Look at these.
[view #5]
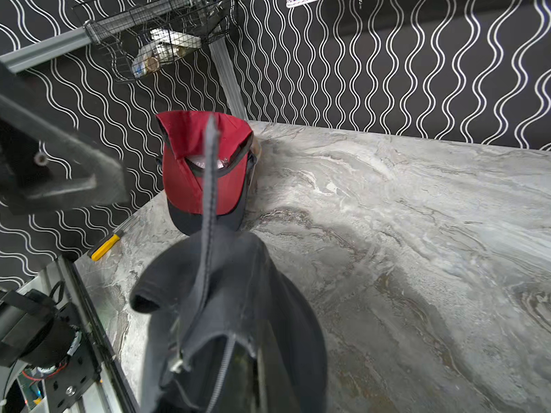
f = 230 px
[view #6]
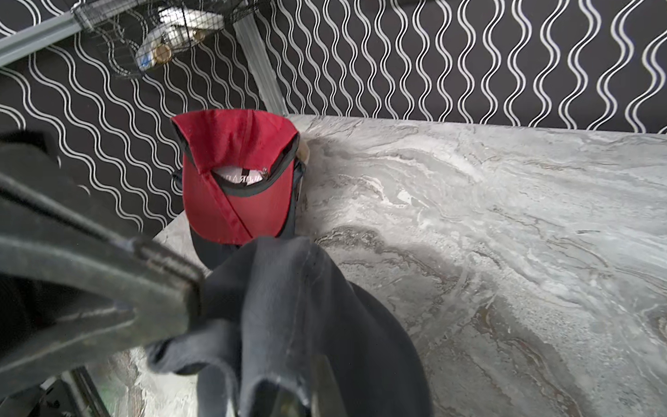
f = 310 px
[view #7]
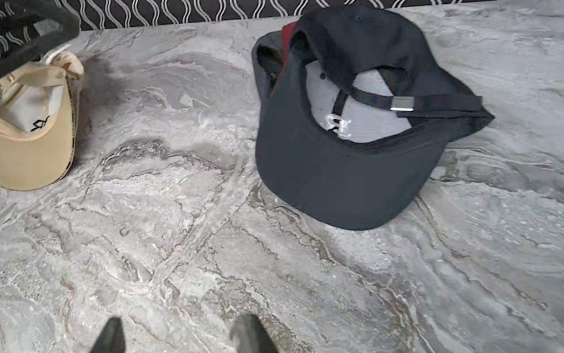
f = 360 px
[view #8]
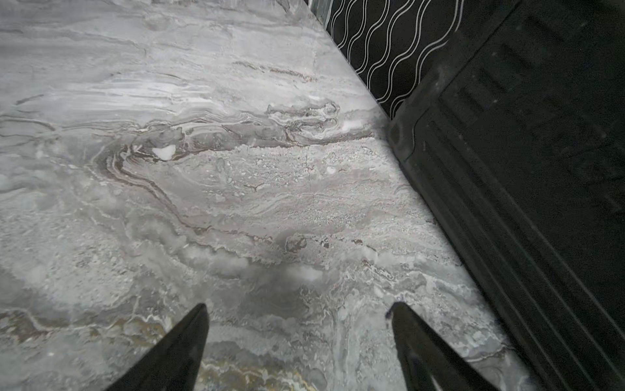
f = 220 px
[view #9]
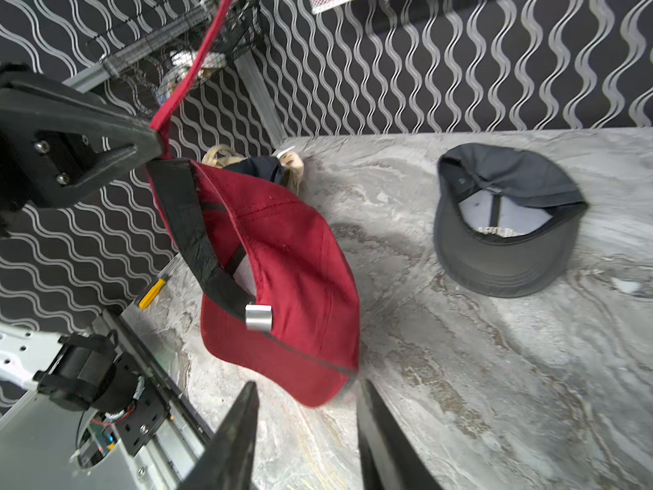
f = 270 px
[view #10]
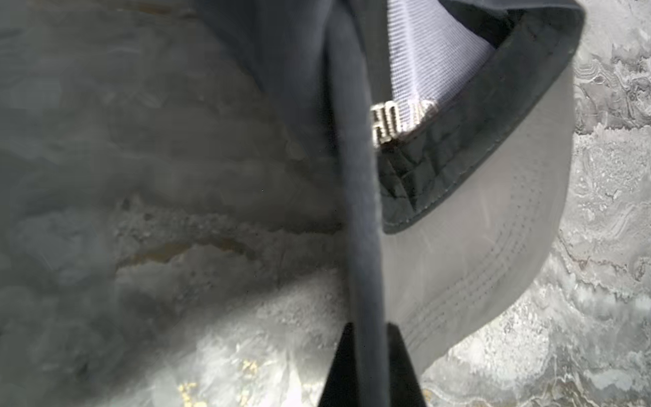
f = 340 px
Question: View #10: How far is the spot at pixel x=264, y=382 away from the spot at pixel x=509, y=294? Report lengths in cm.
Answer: 13.1

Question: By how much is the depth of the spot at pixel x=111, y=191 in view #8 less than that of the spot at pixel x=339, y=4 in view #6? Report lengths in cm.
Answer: 45.4

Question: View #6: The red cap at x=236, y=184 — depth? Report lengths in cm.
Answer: 51.2

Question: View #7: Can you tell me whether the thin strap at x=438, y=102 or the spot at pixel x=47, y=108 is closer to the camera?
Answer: thin strap at x=438, y=102

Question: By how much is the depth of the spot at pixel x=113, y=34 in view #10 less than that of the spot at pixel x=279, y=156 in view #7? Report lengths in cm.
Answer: 32.8

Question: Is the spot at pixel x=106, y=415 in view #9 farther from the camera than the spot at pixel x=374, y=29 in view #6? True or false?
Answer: false

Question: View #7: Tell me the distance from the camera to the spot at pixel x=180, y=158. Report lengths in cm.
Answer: 51.7

